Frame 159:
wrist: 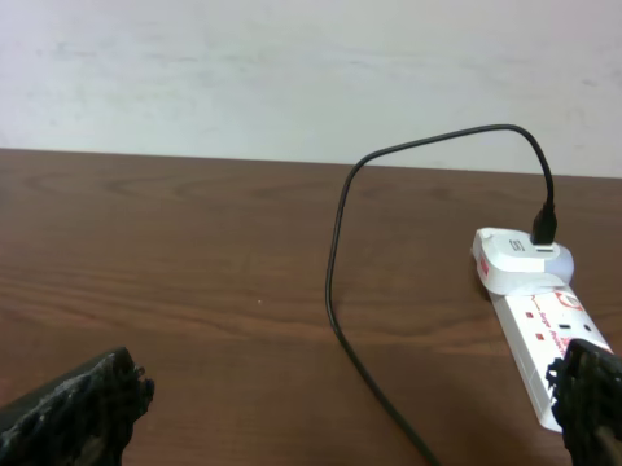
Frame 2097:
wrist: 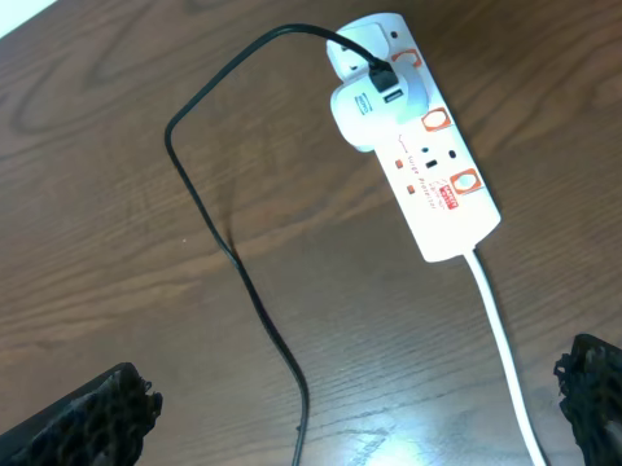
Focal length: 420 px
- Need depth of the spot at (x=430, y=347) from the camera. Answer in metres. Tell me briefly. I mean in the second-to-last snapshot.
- Maybe 0.312 m.
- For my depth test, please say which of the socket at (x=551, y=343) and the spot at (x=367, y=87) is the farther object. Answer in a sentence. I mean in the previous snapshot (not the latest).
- The spot at (x=367, y=87) is further.
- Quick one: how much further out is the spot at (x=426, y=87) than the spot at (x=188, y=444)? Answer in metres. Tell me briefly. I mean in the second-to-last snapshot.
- 0.301 m more distance.
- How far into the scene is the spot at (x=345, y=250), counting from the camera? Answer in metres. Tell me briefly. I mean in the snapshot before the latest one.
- 0.419 m or so.
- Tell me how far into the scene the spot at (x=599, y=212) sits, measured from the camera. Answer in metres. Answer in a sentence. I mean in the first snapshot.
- Its depth is about 0.485 m.
